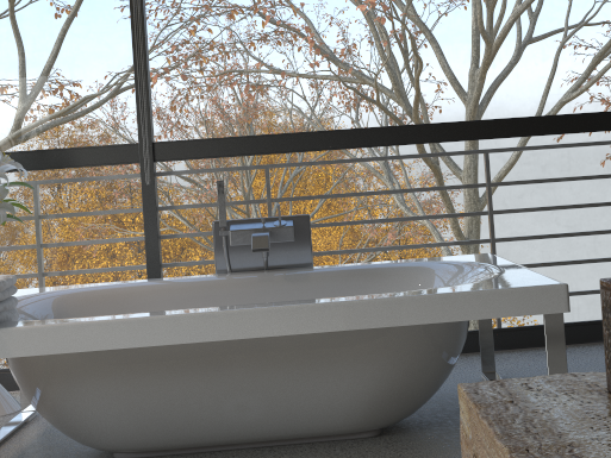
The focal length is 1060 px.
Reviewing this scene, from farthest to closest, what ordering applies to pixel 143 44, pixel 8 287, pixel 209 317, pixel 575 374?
pixel 143 44, pixel 8 287, pixel 209 317, pixel 575 374

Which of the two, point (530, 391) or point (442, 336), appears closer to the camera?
point (530, 391)

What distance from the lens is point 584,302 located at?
6.61 meters

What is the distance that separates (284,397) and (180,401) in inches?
12.4

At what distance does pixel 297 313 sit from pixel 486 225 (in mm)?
3804

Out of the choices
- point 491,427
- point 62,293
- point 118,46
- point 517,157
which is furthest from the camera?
point 517,157

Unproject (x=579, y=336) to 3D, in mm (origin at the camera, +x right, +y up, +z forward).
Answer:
(1285, -504, 4923)

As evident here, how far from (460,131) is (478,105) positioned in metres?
12.9

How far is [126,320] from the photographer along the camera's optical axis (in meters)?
3.01

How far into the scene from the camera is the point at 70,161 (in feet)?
16.1

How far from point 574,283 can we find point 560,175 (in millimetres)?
694

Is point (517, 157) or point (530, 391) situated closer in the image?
point (530, 391)

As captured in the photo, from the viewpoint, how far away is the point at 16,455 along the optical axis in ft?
12.2

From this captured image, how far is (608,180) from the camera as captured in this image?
6646 millimetres

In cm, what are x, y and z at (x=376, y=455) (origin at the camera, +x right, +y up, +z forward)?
(22, -69, 328)

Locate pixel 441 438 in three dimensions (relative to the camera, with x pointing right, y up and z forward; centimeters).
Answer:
(44, -67, 341)

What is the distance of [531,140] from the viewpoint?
6.56 metres

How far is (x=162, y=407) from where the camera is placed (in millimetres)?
3322

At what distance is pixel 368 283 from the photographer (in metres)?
4.13

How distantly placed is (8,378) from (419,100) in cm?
1324

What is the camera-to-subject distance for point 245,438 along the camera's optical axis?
11.3ft

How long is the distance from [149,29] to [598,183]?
3.04m

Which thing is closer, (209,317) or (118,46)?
(209,317)
